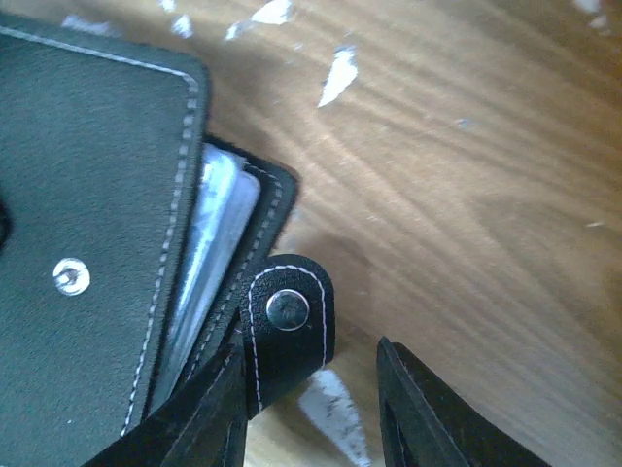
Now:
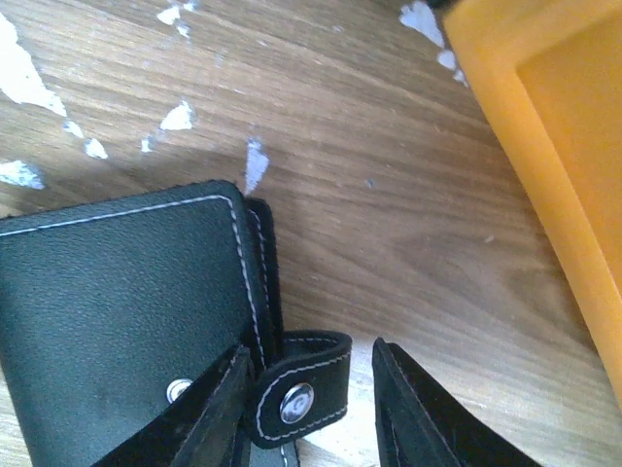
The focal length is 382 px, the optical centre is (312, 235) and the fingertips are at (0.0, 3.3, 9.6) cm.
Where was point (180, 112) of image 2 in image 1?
[278, 5]
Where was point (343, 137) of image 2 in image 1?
[445, 65]
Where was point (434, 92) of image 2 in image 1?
[564, 36]
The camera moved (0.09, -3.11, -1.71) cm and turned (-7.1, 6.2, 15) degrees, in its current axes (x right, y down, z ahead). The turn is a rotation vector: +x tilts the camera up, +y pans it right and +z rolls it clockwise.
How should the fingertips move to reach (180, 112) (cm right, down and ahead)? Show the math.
Same point in image 1: (278, 5)
Lens distortion: small
Without the rotation = (278, 5) rotated by (7.1, -6.2, -15) degrees = (159, -47)
Parallax in y = -47 - 112 = -159 px
Pixels from centre = -47 - 235 = -282 px
Depth = (focal length * move down - pixels from centre * move ahead) / parallax = (382 * (-3.11) - (-282) * (-1.71)) / (-159) = (-1188.02 - 482.22) / (-159) = -1670.24 / (-159) = 10.5 cm
Right of the camera = (x - centre x) * depth / focal length = (180 - 312) * 10.5 / 382 = -3.6 cm
Down from the camera = (y - centre y) * depth / focal length = (112 - 235) * 10.5 / 382 = -3.4 cm
From the fingertips = (right, down, depth) - fingertips = (-3.6, -3.4, 10.5) - (0.0, 3.3, 9.6) = (-3.6, -6.7, 0.9) cm
Between the fingers? no
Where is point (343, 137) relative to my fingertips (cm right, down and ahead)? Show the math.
Same point in image 1: (445, 65)
Lens distortion: small
Without the rotation = (445, 65) rotated by (7.1, -6.2, -15) degrees = (352, -15)
Parallax in y = -15 - 137 = -152 px
Pixels from centre = -15 - 235 = -250 px
Depth = (focal length * move down - pixels from centre * move ahead) / parallax = (382 * (-3.11) - (-250) * (-1.71)) / (-152) = (-1188.02 - 427.5) / (-152) = -1615.52 / (-152) = 10.6 cm
Right of the camera = (x - centre x) * depth / focal length = (343 - 312) * 10.6 / 382 = 0.9 cm
Down from the camera = (y - centre y) * depth / focal length = (137 - 235) * 10.6 / 382 = -2.7 cm
From the fingertips = (right, down, depth) - fingertips = (0.9, -2.7, 10.6) - (0.0, 3.3, 9.6) = (0.9, -6.0, 1.0) cm
Between the fingers? no
